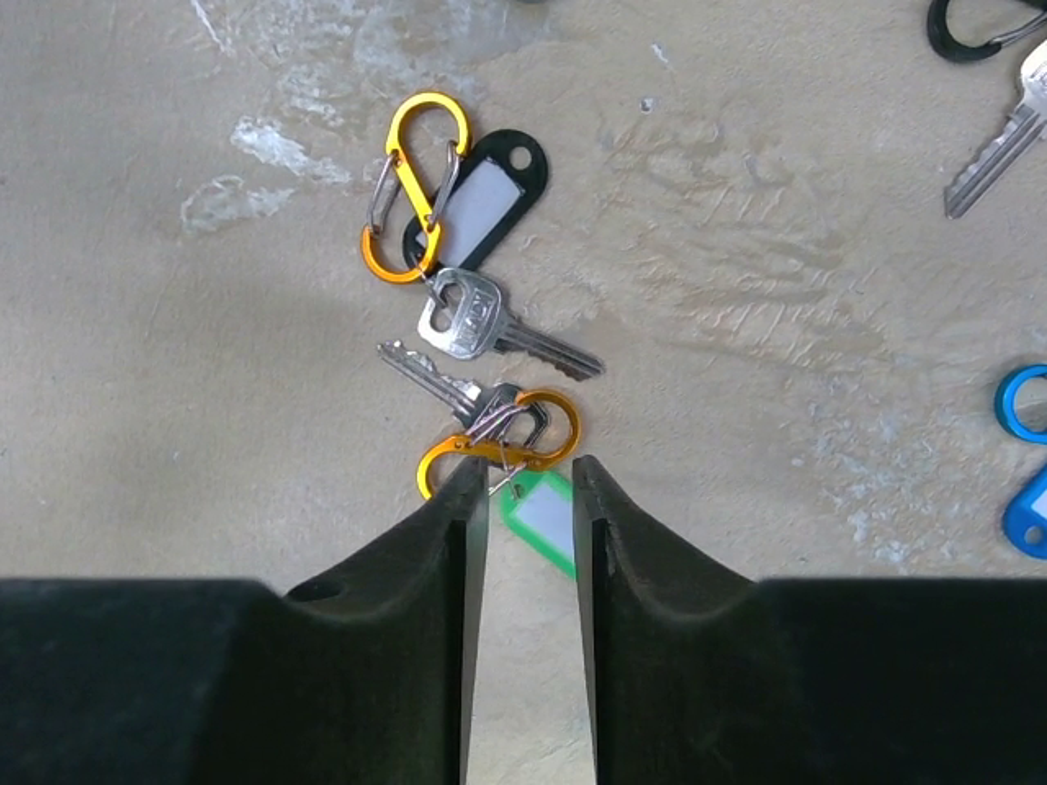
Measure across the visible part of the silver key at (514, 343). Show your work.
Physical span ≈ 4.8 cm
Opposite edges: (432, 296), (579, 380)
Span in pixels = √((579 - 432)² + (380 - 296)²) = 169 px
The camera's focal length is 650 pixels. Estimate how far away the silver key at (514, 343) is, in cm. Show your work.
Depth = focal length · physical span / span in pixels = 650 · 4.8 / 169 = 18.5 cm
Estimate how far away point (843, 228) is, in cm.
17.6
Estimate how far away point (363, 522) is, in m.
0.197
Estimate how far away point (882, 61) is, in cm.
16.7
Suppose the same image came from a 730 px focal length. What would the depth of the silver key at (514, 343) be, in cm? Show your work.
Depth = focal length · physical span / span in pixels = 730 · 4.8 / 169 = 20.7 cm
